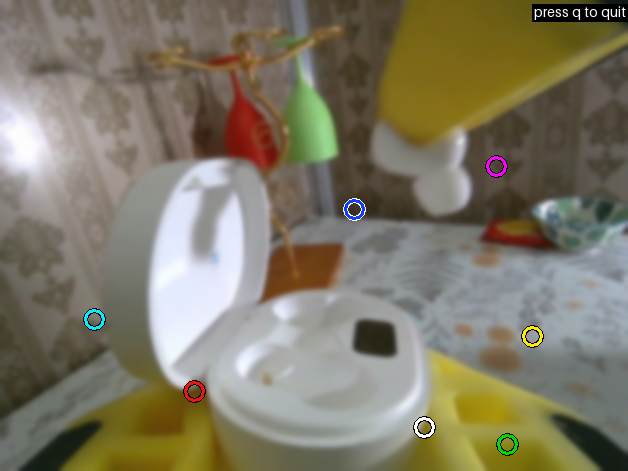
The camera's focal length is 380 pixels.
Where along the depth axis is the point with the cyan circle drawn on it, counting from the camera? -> 50.1 cm.
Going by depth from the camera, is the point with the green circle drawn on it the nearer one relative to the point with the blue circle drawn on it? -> Yes.
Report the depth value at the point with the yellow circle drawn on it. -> 40.3 cm.
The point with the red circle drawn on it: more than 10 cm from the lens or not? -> No.
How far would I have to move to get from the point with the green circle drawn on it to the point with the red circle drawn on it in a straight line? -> 5.2 cm.
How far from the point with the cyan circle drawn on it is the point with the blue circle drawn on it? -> 57.0 cm.
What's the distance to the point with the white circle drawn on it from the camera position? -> 6.0 cm.
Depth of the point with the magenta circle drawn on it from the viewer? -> 68.5 cm.
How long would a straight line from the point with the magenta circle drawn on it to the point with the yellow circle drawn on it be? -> 37.7 cm.
